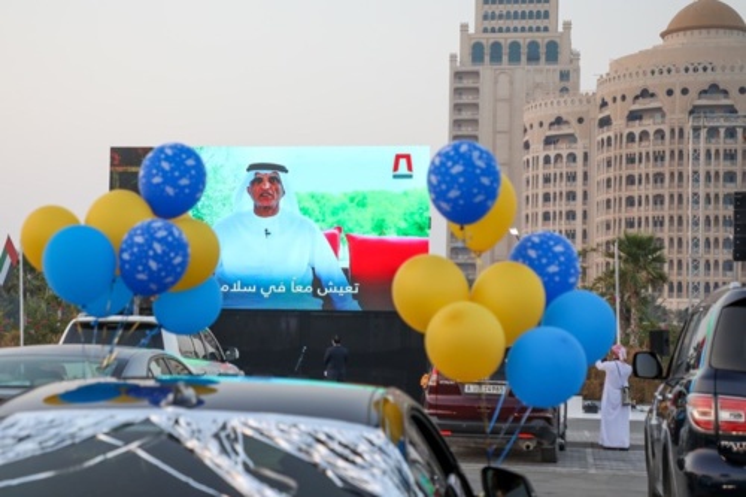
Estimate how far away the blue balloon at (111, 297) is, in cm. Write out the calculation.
Edge pixels: (87, 314), (124, 283)
Real size: about 29.1 cm
Apparent size = sqrt((124 - 87)^2 + (314 - 283)^2) = 48 px
Focal length: about 1450 px
Depth = focal length * real size / apparent size = 1450 * 29.1 / 48 = 879.1 cm
